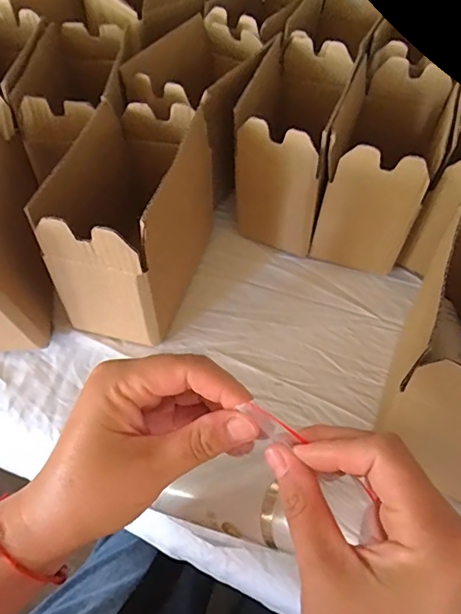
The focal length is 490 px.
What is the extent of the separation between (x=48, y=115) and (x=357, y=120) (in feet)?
1.237

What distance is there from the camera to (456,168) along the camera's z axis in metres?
0.467

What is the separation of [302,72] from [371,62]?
86 millimetres

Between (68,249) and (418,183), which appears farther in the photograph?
(418,183)

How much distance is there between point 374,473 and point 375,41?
58.4 cm

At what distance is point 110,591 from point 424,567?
427 millimetres

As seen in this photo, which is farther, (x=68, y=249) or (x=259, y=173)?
(x=259, y=173)

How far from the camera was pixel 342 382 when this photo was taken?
488 mm

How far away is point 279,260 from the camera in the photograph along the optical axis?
24.05 inches

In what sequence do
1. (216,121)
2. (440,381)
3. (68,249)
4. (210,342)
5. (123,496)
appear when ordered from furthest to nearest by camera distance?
(216,121), (210,342), (68,249), (440,381), (123,496)

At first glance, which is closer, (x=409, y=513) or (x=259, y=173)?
(x=409, y=513)

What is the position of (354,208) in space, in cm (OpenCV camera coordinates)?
(13.3, -10.6, 52.4)

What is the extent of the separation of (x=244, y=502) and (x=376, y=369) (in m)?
0.255

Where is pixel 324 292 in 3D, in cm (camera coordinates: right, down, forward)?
(11.2, -1.7, 57.6)

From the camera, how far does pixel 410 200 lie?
19.16 inches

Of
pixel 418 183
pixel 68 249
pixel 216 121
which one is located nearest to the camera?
pixel 68 249

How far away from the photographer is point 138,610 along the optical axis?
49.1 cm

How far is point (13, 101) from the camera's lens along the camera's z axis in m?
0.520

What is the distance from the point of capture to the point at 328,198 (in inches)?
20.77

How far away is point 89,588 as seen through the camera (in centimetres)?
50.5

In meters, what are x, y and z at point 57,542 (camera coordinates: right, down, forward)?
(-0.080, 0.109, 0.225)

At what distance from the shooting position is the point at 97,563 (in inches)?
21.09

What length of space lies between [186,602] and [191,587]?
0.68 inches
